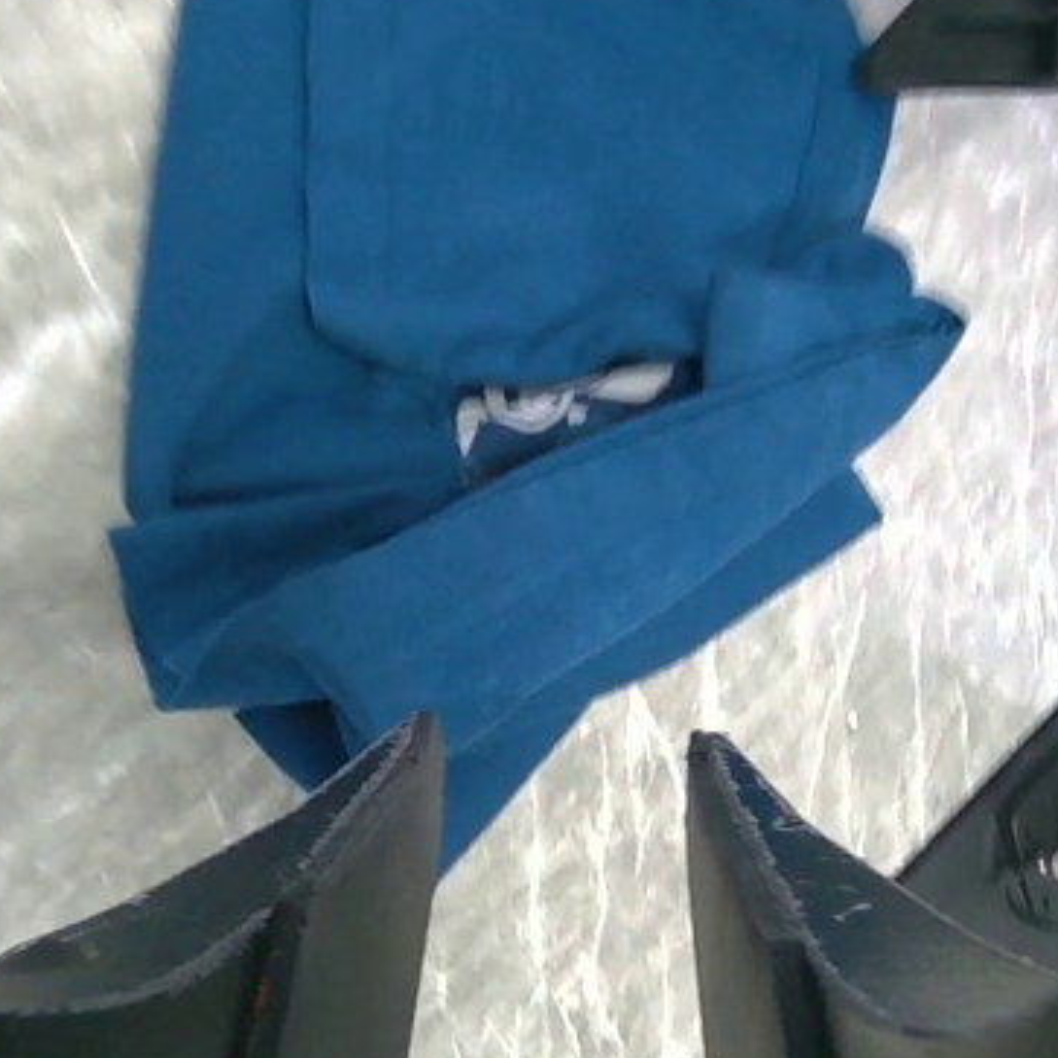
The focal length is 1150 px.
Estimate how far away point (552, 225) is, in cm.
34.8
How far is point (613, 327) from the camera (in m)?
0.342
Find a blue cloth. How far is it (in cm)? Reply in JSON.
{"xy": [531, 333], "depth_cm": 33.4}
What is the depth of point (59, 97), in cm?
27.5
